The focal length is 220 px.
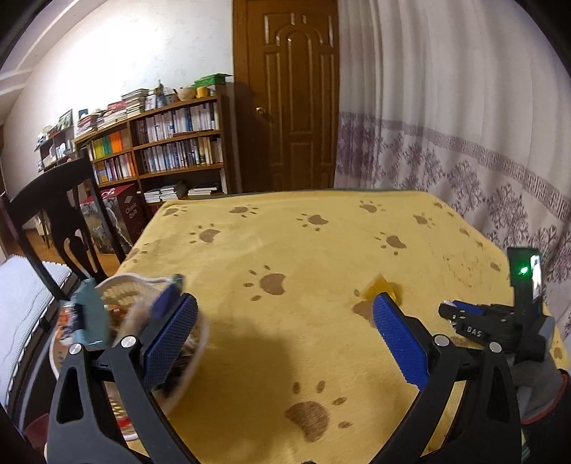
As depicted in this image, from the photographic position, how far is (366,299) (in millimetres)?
281

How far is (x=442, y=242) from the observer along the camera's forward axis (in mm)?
379

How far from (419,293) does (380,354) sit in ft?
0.419

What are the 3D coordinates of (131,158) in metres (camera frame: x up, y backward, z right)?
(0.651, -1.483, -1.316)

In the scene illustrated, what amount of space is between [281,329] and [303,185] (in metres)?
1.686

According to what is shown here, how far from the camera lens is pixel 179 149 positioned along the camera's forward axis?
1.504 m

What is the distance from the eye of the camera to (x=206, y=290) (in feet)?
0.976

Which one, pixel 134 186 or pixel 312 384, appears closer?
pixel 312 384

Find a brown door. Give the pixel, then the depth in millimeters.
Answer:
[289,96], 1463 millimeters

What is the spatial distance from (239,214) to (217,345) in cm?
30.7

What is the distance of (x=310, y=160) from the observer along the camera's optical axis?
173.3cm

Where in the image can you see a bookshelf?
(171, 150)

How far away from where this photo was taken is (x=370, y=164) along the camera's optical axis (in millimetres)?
1269

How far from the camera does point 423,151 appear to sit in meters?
0.798

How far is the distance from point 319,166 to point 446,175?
4.060 ft

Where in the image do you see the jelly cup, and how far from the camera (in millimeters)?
[380, 286], 266 millimeters

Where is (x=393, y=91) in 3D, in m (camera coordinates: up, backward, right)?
(0.723, -0.838, 0.554)

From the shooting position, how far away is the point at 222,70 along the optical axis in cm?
132.4

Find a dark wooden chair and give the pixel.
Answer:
(54, 221)

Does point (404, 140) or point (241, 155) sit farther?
point (241, 155)

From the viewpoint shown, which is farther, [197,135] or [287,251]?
[197,135]

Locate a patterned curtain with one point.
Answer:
[464, 143]

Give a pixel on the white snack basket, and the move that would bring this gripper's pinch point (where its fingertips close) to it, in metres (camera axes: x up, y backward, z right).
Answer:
(129, 286), offset (-0.029, -0.085, -0.189)
